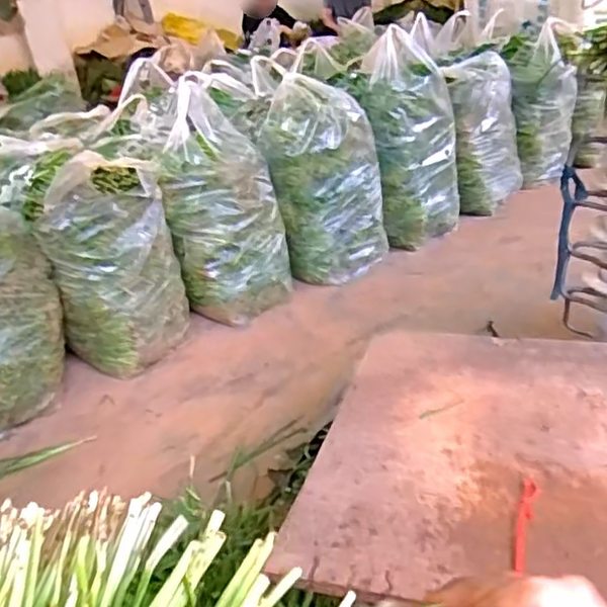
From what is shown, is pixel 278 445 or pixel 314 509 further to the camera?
pixel 278 445

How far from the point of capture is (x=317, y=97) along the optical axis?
168.4cm

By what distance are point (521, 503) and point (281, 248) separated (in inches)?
47.96

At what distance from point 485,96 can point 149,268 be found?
121.0 cm

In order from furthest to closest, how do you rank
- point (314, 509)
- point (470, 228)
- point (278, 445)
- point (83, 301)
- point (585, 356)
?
point (470, 228)
point (83, 301)
point (278, 445)
point (585, 356)
point (314, 509)

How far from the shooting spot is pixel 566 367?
738 millimetres

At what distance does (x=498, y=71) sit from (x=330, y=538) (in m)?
1.872

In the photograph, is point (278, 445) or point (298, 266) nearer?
point (278, 445)

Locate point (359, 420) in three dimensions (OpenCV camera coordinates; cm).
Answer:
(6.3, 13.0, 70.2)

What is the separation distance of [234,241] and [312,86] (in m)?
0.518

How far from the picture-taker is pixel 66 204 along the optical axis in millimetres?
1345

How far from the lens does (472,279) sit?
1.754 m

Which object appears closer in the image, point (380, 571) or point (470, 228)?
point (380, 571)

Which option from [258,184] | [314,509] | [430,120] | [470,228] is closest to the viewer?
[314,509]

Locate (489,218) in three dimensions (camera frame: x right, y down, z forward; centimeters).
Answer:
(62.3, -28.7, 211.6)

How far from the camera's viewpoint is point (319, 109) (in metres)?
1.668

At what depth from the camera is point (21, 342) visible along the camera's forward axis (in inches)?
53.13

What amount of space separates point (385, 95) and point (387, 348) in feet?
3.865

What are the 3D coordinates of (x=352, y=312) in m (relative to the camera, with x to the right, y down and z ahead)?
(0.132, 0.023, 1.703)

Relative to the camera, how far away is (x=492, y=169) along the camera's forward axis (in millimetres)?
2160

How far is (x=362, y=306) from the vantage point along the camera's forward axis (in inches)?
67.66

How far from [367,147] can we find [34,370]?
105.4cm

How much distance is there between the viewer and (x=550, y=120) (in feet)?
7.208
